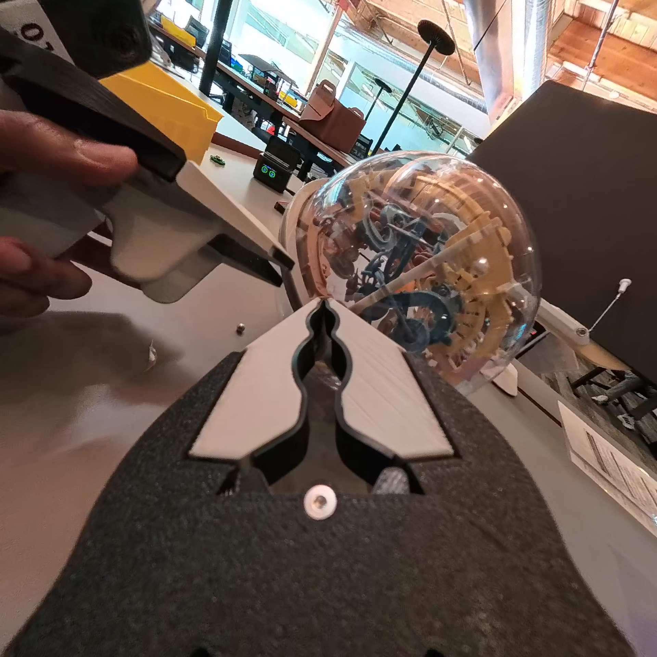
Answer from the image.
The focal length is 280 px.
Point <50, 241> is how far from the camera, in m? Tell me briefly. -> From where the picture was taken, point <50, 241> is about 0.128 metres away.
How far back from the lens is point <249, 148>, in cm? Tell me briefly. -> In this image, the depth of point <249, 148> is roughly 74.0 centimetres.
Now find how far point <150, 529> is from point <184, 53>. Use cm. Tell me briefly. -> The segment joining point <184, 53> and point <150, 529> has a length of 488.2 centimetres.
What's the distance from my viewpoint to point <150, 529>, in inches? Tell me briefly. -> The camera sees point <150, 529> at a depth of 2.0 inches.
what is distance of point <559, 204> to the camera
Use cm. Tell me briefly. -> Looking through the camera, point <559, 204> is about 41.5 centimetres away.
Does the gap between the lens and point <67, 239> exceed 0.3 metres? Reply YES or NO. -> NO
